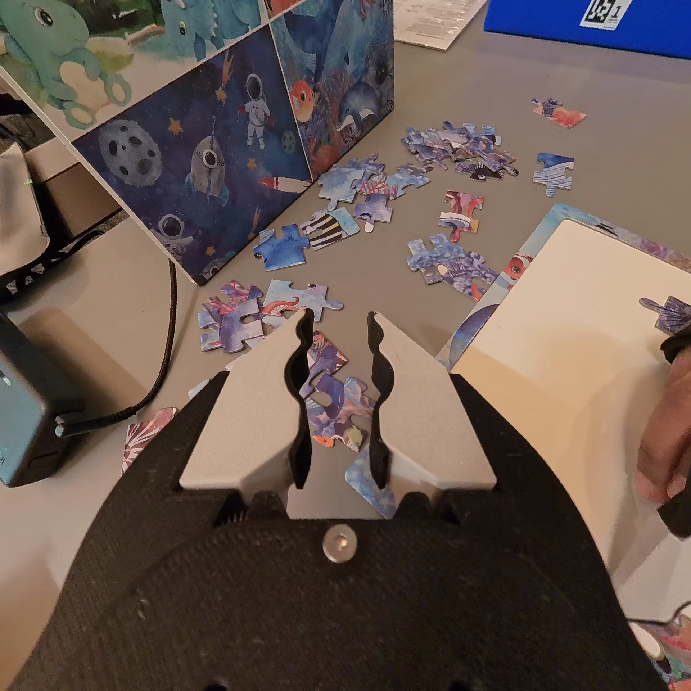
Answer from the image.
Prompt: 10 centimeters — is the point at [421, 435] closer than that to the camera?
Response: yes

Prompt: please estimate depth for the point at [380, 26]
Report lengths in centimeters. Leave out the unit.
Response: 26.4

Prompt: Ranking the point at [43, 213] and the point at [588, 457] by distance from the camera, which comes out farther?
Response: point at [43, 213]

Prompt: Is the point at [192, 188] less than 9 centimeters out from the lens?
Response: no

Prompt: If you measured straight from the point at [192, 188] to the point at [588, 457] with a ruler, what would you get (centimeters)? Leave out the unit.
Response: 30.8

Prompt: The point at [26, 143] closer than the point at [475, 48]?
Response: no

